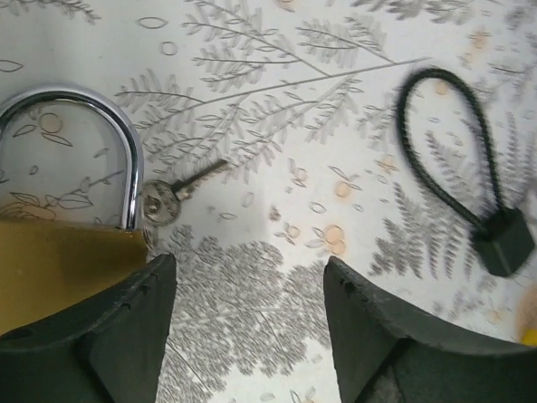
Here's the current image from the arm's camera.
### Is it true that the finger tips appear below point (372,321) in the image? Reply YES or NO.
NO

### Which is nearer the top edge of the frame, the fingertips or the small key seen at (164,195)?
the small key seen at (164,195)

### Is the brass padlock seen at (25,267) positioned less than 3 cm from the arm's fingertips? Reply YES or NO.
NO

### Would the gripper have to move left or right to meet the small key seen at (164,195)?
left

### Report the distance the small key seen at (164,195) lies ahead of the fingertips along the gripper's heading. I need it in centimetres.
approx. 3.1 cm

